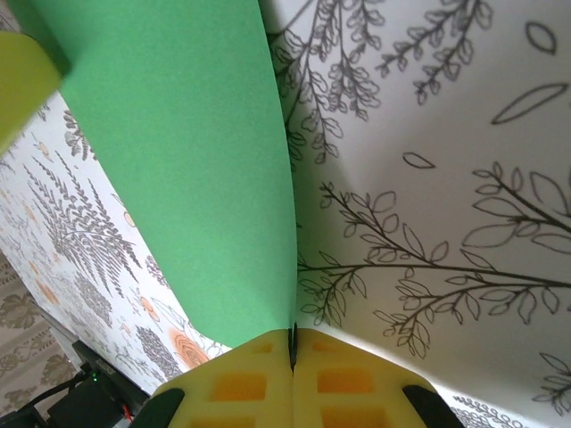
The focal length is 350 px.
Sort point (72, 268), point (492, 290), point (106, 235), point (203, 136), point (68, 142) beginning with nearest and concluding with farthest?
1. point (492, 290)
2. point (203, 136)
3. point (68, 142)
4. point (106, 235)
5. point (72, 268)

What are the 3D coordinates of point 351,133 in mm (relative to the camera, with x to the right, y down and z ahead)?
(12, -16, 67)

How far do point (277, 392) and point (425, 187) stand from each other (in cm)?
4.5

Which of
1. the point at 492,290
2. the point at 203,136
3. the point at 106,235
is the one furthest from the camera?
the point at 106,235

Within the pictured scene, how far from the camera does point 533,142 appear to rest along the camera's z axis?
0.163 feet

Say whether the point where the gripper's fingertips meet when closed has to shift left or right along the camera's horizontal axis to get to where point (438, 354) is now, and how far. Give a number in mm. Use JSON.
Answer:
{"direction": "right", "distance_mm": 34}

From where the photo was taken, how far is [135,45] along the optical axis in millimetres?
88

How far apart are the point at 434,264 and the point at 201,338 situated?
13.4cm

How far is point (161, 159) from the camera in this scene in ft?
0.353

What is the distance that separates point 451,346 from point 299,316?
4.6 cm

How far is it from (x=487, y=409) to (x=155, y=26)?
11.7 cm

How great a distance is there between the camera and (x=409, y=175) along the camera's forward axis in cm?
6.4

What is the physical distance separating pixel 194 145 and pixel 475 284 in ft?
0.242

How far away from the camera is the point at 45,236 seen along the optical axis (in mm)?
285

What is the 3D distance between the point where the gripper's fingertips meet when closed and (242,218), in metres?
0.037

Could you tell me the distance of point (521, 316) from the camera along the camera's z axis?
6.3cm

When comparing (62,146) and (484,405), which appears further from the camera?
(62,146)

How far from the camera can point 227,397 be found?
7.0cm

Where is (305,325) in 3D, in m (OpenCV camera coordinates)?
(0.005, 0.035, 0.108)

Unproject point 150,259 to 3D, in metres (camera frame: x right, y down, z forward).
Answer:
(-0.064, 0.021, 0.162)

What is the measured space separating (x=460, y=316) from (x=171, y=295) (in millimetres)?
134

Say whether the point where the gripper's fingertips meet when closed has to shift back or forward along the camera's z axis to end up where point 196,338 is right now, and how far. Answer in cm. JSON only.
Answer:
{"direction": "forward", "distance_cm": 8.2}

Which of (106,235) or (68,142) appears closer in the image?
(68,142)

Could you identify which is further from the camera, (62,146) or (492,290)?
(62,146)

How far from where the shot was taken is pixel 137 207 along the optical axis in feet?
0.453

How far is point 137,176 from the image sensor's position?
0.409 feet

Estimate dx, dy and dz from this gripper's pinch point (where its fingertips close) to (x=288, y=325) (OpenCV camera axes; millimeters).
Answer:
(-1, -2, 10)
